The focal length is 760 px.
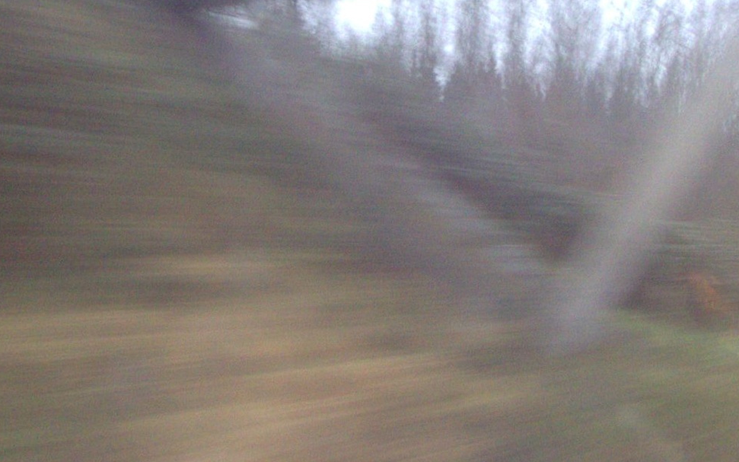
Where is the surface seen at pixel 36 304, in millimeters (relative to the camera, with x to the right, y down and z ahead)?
(-2209, 471, 5045)

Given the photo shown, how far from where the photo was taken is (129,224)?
19.4 feet

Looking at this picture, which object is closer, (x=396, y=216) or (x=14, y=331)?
(x=14, y=331)

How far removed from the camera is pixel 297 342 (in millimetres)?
5601

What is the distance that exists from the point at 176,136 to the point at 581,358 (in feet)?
15.4

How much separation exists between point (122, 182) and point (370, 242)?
7.90 ft

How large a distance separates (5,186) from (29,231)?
1.14 ft

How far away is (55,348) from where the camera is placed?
4609 millimetres

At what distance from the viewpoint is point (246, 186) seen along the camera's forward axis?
695 centimetres

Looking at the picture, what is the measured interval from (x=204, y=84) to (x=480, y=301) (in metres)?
3.89

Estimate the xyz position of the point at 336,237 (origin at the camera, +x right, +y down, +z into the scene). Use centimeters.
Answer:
(-31, 6, 702)

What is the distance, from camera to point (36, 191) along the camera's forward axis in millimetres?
5570

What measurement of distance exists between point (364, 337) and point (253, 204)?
1.44 m

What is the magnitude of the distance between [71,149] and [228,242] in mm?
1362

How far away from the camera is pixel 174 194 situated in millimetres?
6099

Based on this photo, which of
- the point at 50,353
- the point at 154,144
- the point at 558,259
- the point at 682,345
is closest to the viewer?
the point at 50,353

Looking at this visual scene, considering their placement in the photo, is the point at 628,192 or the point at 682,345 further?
the point at 682,345

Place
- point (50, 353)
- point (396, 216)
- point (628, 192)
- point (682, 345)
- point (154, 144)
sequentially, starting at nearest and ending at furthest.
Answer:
point (50, 353), point (154, 144), point (628, 192), point (396, 216), point (682, 345)

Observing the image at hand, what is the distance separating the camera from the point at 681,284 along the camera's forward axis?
12948 millimetres

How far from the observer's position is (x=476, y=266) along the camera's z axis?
949cm

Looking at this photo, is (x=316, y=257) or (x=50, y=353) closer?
(x=50, y=353)

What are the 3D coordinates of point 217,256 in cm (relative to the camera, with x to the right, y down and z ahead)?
(-122, 19, 607)

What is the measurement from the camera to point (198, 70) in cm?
885
